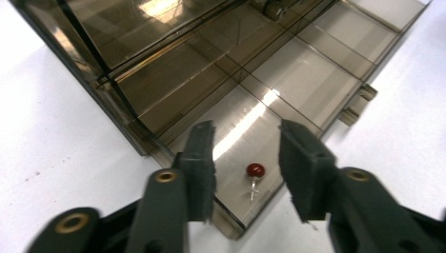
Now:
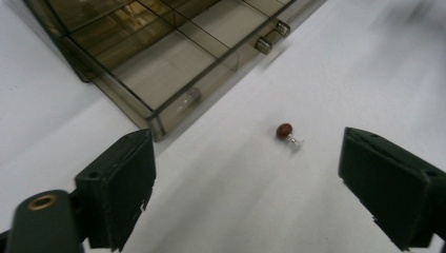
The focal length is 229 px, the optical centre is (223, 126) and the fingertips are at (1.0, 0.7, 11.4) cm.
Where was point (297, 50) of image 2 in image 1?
[376, 110]
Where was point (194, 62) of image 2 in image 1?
[261, 127]
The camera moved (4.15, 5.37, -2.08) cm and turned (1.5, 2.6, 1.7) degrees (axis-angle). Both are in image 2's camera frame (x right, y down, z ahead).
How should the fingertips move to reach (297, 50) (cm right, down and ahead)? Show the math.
Same point in image 1: (376, 110)
Lens distortion: small
With the camera's turn undone = (376, 110) rotated by (-1.5, -2.6, -1.7) degrees = (361, 112)
Disparity in x = 361 − 297 = 64 px
Pixels from centre = 361 − 223 = 138 px
Depth = (focal length × move right − pixels from centre × move ahead) ÷ disparity = (229 × 4.15 − 138 × (-2.08)) ÷ 64 = (950.35 − (-287.04)) ÷ 64 = 1237.39 ÷ 64 = 19.3 cm
Right of the camera = (x − centre x) × depth ÷ focal length = (297 − 223) × 19.3 ÷ 229 = 6.2 cm
Down from the camera = (y − centre y) × depth ÷ focal length = (50 − 126) × 19.3 ÷ 229 = -6.4 cm
Offset = (right, down, depth) − fingertips = (6.2, -6.4, 19.3) − (1.0, 0.7, 11.4) = (5.2, -7.1, 7.9) cm
Would closing now pinch that exact spot? no
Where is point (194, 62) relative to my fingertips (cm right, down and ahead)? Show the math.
Same point in image 1: (261, 127)
Lens distortion: small
With the camera's turn undone = (261, 127) rotated by (-1.5, -2.6, -1.7) degrees = (251, 132)
Disparity in y = 132 − 62 = 70 px
Pixels from centre = 132 − 126 = 6 px
Depth = (focal length × move down − pixels from centre × move ahead) ÷ disparity = (229 × 5.37 − 6 × (-2.08)) ÷ 70 = (1229.73 − (-12.48)) ÷ 70 = 1242.21 ÷ 70 = 17.7 cm
Right of the camera = (x − centre x) × depth ÷ focal length = (194 − 223) × 17.7 ÷ 229 = -2.2 cm
Down from the camera = (y − centre y) × depth ÷ focal length = (62 − 126) × 17.7 ÷ 229 = -4.9 cm
Offset = (right, down, depth) − fingertips = (-2.2, -4.9, 17.7) − (1.0, 0.7, 11.4) = (-3.2, -5.6, 6.3) cm
Would closing now pinch that exact spot? no
